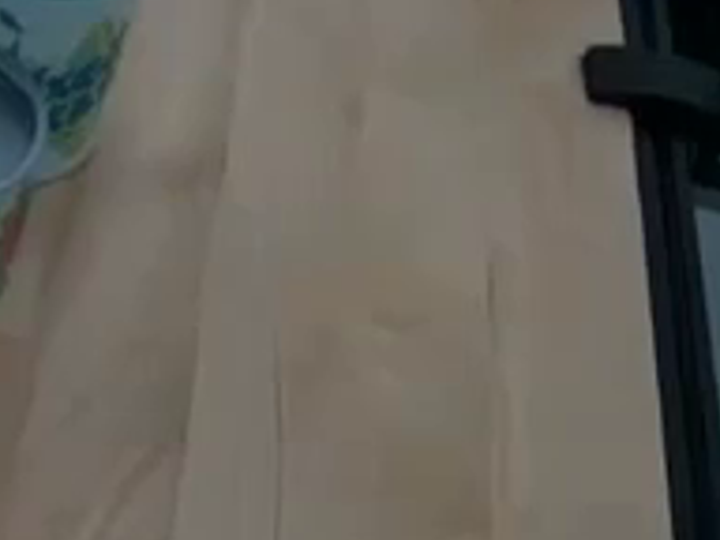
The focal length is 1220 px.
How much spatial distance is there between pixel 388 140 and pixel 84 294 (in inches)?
5.32

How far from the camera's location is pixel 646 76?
50.8 centimetres

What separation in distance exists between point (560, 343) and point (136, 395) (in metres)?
0.145

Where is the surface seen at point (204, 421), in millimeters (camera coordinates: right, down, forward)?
(-46, 44, 356)

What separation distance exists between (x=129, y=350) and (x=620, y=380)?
16.1cm

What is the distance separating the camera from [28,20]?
1.088 ft

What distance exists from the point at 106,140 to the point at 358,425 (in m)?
0.128

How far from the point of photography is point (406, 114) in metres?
0.466

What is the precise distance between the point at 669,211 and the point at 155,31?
0.195 meters

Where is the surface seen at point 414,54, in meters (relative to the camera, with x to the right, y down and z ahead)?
(0.017, -0.080, 0.486)

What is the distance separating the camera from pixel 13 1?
12.91 inches

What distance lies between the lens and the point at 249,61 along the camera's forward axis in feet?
1.494

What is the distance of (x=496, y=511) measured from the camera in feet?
1.224

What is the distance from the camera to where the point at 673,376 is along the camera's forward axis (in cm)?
42.9

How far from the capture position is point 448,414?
389mm

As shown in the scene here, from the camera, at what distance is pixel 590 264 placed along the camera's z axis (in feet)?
1.473

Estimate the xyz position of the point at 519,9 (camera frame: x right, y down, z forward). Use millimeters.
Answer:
(58, -101, 524)
